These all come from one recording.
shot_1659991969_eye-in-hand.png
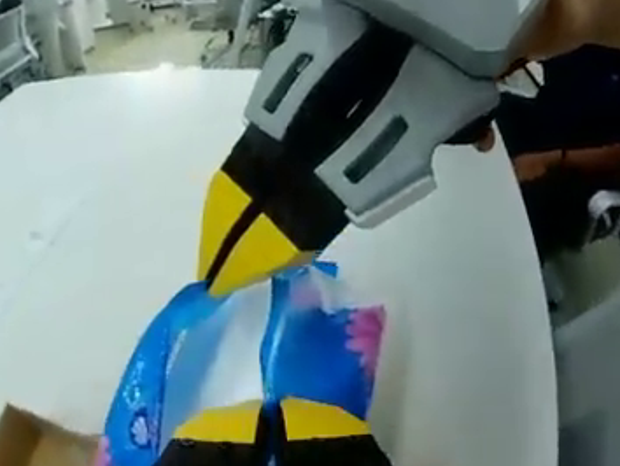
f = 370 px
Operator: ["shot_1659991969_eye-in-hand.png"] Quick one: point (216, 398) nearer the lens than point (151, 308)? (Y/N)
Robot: Y
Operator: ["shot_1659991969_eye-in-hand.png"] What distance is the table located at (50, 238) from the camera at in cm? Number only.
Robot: 37.3
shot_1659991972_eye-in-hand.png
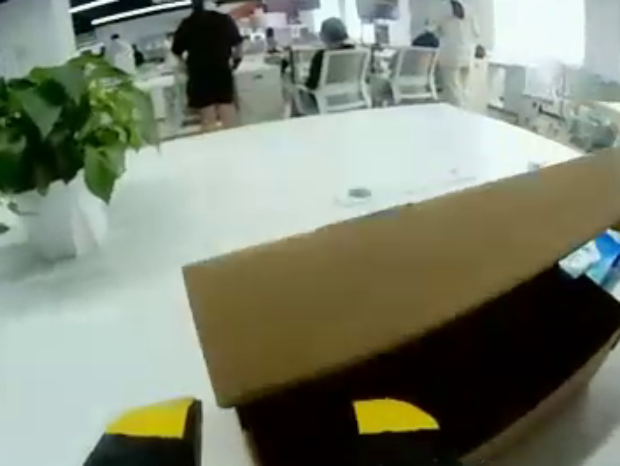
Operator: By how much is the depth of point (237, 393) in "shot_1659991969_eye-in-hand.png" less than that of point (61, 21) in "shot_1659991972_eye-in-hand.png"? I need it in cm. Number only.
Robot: 370.0
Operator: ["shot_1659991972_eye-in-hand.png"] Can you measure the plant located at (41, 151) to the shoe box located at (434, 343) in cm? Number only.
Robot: 49.5
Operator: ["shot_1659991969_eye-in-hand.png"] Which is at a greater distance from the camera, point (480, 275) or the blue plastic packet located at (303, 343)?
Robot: point (480, 275)
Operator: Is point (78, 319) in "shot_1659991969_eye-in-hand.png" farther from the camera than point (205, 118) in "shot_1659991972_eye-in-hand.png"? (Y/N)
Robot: N
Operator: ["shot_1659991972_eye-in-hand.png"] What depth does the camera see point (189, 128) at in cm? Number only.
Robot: 284.4
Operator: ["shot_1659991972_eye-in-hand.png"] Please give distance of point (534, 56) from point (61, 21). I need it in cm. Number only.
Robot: 672.9
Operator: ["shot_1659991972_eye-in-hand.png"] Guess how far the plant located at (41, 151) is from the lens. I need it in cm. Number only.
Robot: 36.4
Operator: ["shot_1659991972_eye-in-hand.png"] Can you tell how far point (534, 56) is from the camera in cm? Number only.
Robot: 402.9
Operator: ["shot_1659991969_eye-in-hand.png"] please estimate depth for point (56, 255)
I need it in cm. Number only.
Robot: 35.6
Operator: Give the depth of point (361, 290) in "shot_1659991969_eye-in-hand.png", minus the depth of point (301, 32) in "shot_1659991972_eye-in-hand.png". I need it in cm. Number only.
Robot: -286.8
